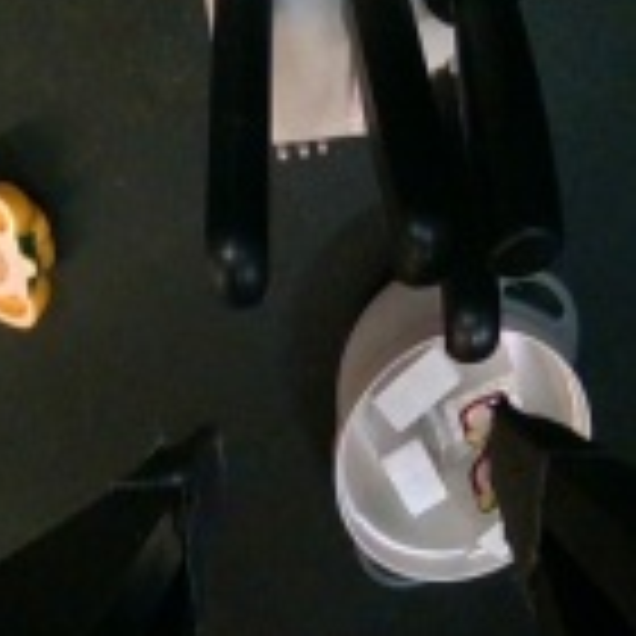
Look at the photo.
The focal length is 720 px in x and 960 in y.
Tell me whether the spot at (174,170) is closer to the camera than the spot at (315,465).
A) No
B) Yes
B
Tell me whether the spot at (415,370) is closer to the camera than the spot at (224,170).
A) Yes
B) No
B
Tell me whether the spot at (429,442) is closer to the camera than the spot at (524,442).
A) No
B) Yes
A
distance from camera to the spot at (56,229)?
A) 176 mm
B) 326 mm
B
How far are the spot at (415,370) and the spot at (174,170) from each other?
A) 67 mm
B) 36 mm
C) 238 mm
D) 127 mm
D
